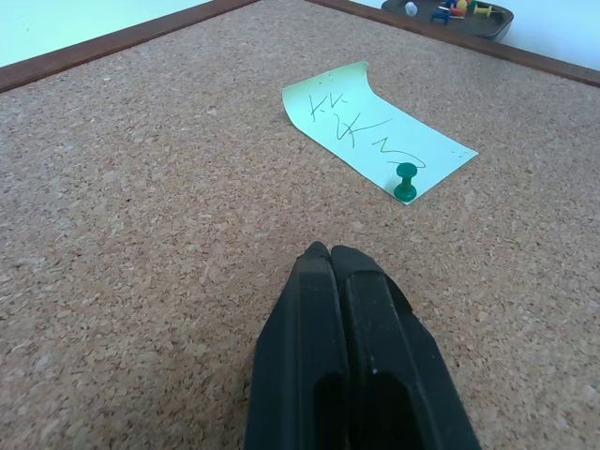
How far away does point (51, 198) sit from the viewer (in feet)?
0.390

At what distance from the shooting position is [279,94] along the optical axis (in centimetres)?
17.5

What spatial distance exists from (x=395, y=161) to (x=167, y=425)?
118mm

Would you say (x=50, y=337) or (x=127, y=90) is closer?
(x=50, y=337)

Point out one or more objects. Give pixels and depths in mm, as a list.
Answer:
- green pushpin (404, 183): 129 mm

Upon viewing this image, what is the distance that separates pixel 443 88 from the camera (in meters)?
0.193

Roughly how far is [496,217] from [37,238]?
0.488 ft

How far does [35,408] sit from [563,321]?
135 mm

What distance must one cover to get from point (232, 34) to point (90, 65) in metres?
0.083

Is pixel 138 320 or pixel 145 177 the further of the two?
pixel 145 177

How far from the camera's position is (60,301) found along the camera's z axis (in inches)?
3.75

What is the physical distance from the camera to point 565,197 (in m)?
0.140

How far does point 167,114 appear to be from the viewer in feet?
0.514

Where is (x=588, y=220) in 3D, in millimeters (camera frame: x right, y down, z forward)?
(104, -3, 132)

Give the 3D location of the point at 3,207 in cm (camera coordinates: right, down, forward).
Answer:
(-9.4, -0.7, 11.5)

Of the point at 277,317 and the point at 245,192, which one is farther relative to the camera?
the point at 245,192

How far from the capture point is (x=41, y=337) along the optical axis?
8.9cm

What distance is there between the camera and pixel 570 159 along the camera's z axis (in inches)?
6.20
